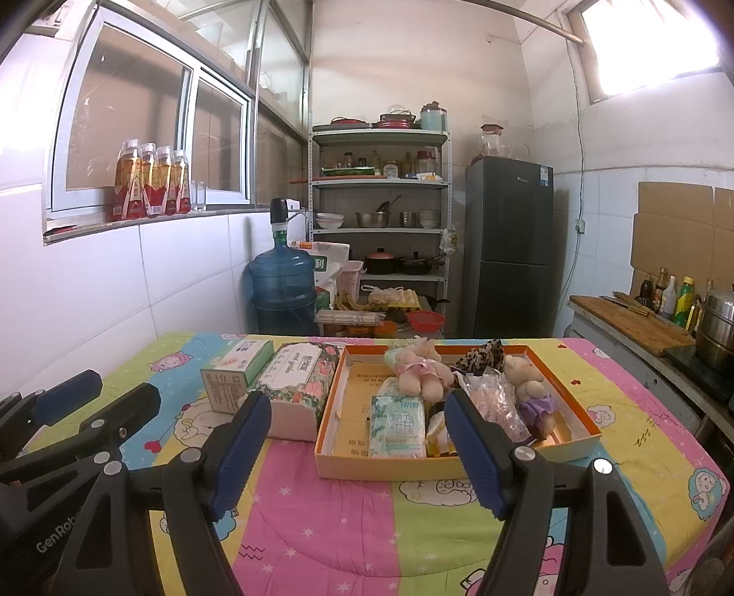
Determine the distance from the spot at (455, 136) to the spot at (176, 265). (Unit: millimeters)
Approximately 2272mm.

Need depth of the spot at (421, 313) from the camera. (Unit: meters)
Approximately 1.412m.

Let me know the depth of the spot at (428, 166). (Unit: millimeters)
Approximately 2121mm.

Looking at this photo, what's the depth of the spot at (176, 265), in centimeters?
Approximately 64.8cm.

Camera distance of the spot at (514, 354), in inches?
Approximately 16.8in.

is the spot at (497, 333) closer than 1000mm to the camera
No.

